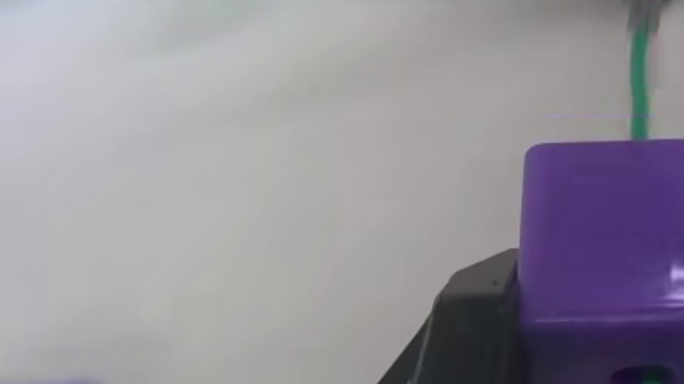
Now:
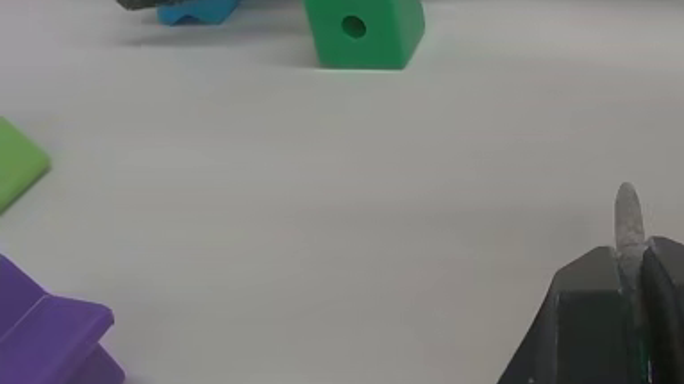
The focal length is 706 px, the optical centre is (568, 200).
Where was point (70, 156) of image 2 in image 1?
out of view
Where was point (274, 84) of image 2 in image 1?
[164, 24]
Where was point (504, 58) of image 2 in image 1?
out of view
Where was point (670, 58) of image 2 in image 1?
out of view
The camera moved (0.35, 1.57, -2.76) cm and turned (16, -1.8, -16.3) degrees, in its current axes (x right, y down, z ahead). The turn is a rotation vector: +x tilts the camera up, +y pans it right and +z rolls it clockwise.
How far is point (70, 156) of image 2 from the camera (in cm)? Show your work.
In image 1: out of view, so can't triangulate
Depth by eye ≈ 19.3 cm
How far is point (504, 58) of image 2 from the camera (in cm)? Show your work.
In image 1: out of view, so can't triangulate
Depth by eye ≈ 23.2 cm
